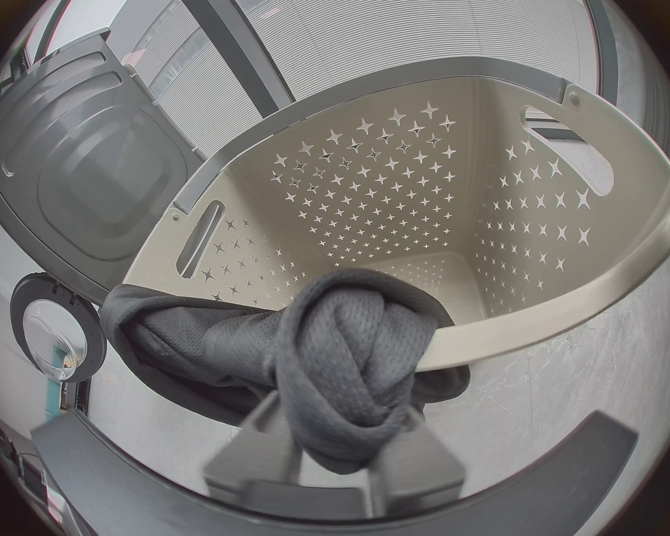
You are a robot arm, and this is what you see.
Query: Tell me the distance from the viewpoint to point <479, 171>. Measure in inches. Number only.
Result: 8
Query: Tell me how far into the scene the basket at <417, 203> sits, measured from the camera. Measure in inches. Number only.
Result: 11
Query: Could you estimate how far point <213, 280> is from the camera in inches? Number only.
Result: 8
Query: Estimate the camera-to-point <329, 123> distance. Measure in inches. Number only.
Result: 7
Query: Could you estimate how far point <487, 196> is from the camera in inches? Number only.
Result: 8
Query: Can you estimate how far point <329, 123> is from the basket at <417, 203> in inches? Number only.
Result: 7
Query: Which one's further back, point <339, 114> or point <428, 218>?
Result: point <428, 218>
